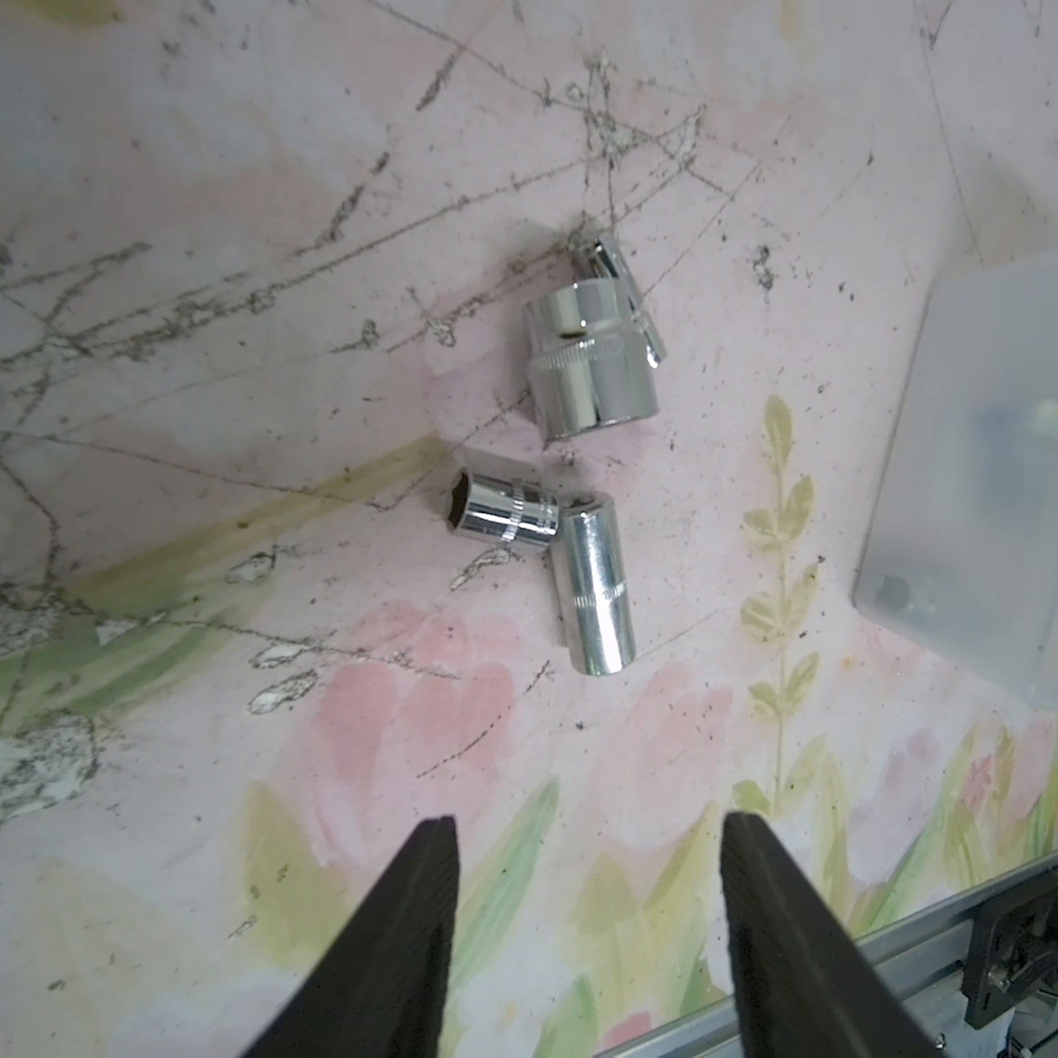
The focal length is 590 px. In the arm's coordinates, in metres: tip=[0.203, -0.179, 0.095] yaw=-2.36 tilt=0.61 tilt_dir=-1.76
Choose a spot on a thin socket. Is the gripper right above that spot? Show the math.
Thin socket: at (624, 275)
Where the gripper would land: (444, 673)
Gap right in the image ≈ 0.047 m
Gap up in the image ≈ 0.100 m
Image right, in the arm's axes = (cos(yaw), sin(yaw)) = (cos(-2.36), sin(-2.36)) = (-0.710, -0.704)
Image up, in the arm's axes = (-sin(yaw), cos(yaw)) = (0.704, -0.710)
Move = gap right × image right + gap up × image up = 0.047 × (-0.710, -0.704) + 0.100 × (0.704, -0.710) = (0.037, -0.104) m
Goal = tip + move = (0.203, -0.179) + (0.037, -0.104) = (0.240, -0.283) m
Distance to move = √(0.037² + (-0.104)²) = 0.110 m
Lined up (within 0.02 m)? 0.110 ≥ 0.02, so no
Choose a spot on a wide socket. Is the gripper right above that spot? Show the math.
Wide socket: at (593, 376)
Where the gripper would land: (444, 673)
Gap right in the image ≈ 0.029 m
Gap up in the image ≈ 0.074 m
Image right, in the arm's axes = (cos(yaw), sin(yaw)) = (cos(-2.36), sin(-2.36)) = (-0.710, -0.704)
Image up, in the arm's axes = (-sin(yaw), cos(yaw)) = (0.704, -0.710)
Move = gap right × image right + gap up × image up = 0.029 × (-0.710, -0.704) + 0.074 × (0.704, -0.710) = (0.032, -0.073) m
Goal = tip + move = (0.203, -0.179) + (0.032, -0.073) = (0.235, -0.252) m
Distance to move = √(0.032² + (-0.073)²) = 0.080 m
Lined up (within 0.02 m)? 0.080 ≥ 0.02, so no
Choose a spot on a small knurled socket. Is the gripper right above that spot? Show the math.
Small knurled socket: at (501, 513)
Where the gripper would land: (444, 673)
Gap right in the image ≈ 0.010 m
Gap up in the image ≈ 0.043 m
Image right, in the arm's axes = (cos(yaw), sin(yaw)) = (cos(-2.36), sin(-2.36)) = (-0.710, -0.704)
Image up, in the arm's axes = (-sin(yaw), cos(yaw)) = (0.704, -0.710)
Move = gap right × image right + gap up × image up = 0.010 × (-0.710, -0.704) + 0.043 × (0.704, -0.710) = (0.023, -0.038) m
Goal = tip + move = (0.203, -0.179) + (0.023, -0.038) = (0.226, -0.217) m
Distance to move = √(0.023² + (-0.038)²) = 0.044 m
Lined up (within 0.02 m)? 0.044 ≥ 0.02, so no
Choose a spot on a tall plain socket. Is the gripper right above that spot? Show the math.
Tall plain socket: at (593, 588)
Where the gripper would land: (444, 673)
Gap right in the image ≈ 0.037 m
Gap up in the image ≈ 0.021 m
Image right, in the arm's axes = (cos(yaw), sin(yaw)) = (cos(-2.36), sin(-2.36)) = (-0.710, -0.704)
Image up, in the arm's axes = (-sin(yaw), cos(yaw)) = (0.704, -0.710)
Move = gap right × image right + gap up × image up = 0.037 × (-0.710, -0.704) + 0.021 × (0.704, -0.710) = (-0.011, -0.041) m
Goal = tip + move = (0.203, -0.179) + (-0.011, -0.041) = (0.192, -0.220) m
Distance to move = √((-0.011)² + (-0.041)²) = 0.042 m
Lined up (within 0.02 m)? 0.042 ≥ 0.02, so no
